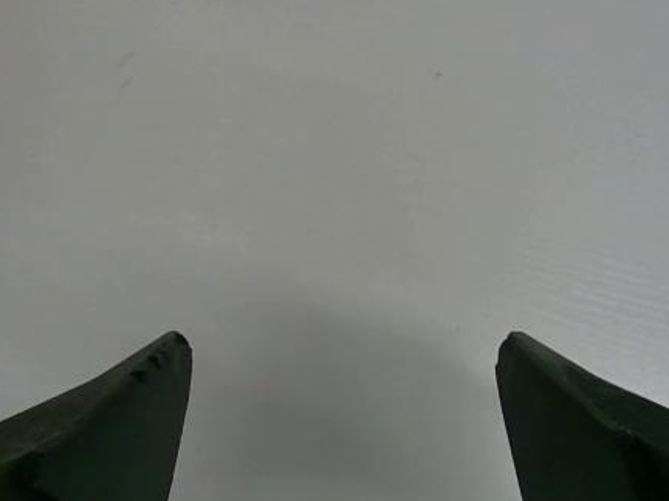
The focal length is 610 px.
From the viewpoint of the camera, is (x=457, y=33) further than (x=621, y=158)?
Yes

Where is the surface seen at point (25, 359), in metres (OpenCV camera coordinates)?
(-0.164, 0.058, 0.326)

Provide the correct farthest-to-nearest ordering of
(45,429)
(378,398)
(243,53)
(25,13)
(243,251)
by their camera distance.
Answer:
(25,13), (243,53), (243,251), (378,398), (45,429)

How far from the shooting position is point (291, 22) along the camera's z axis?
0.346m

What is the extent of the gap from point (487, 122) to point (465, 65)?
0.035m

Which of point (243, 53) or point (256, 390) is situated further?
point (243, 53)

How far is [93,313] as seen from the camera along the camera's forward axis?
325mm

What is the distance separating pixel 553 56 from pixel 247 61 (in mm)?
167

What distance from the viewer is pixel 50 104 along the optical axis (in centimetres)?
36.2

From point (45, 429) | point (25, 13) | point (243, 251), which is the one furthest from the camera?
point (25, 13)

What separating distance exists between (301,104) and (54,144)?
0.146 m

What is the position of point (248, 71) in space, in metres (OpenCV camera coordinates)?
(-0.048, -0.100, 0.343)

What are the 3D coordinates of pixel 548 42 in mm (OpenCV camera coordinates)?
(112, -109, 315)

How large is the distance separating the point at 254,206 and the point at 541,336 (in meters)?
0.158

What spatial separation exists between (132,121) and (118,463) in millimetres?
282

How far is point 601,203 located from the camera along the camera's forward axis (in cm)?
29.1

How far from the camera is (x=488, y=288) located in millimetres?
291

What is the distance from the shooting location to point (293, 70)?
1.109 ft

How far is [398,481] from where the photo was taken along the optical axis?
10.94 inches

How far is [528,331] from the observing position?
283 mm

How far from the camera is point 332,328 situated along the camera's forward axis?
30.0cm

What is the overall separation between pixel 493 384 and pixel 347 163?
13.3 cm
